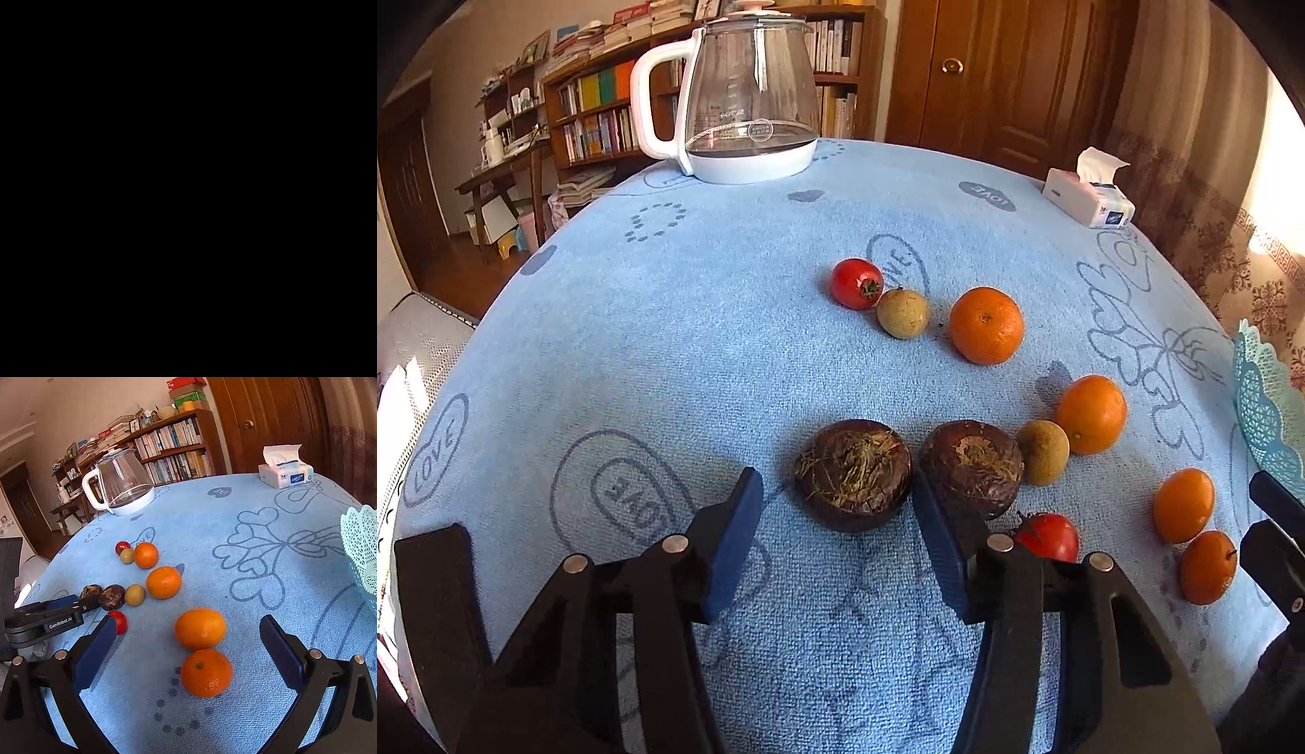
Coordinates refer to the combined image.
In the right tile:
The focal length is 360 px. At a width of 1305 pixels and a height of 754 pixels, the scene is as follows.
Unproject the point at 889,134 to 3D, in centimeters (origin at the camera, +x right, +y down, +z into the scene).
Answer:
(19.3, -93.5, 110.1)

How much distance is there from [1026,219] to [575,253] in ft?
1.379

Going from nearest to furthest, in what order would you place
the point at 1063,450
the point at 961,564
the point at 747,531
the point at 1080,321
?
the point at 961,564 → the point at 747,531 → the point at 1063,450 → the point at 1080,321

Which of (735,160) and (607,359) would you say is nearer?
(607,359)

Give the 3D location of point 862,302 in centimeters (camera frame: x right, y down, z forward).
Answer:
(1.4, -4.3, 18.7)

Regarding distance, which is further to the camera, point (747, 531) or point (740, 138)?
point (740, 138)

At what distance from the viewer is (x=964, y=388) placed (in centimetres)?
16.6

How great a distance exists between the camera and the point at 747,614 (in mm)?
96

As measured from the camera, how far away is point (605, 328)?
168 mm

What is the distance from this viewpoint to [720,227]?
0.238 meters

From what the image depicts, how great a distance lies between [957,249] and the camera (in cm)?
24.7

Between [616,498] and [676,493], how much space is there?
0.026 m

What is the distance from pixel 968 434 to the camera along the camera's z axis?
126 millimetres

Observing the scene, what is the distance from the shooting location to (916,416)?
154mm

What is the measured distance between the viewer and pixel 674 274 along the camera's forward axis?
7.86 inches

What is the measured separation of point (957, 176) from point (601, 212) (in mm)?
397

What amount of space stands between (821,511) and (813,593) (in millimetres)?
29
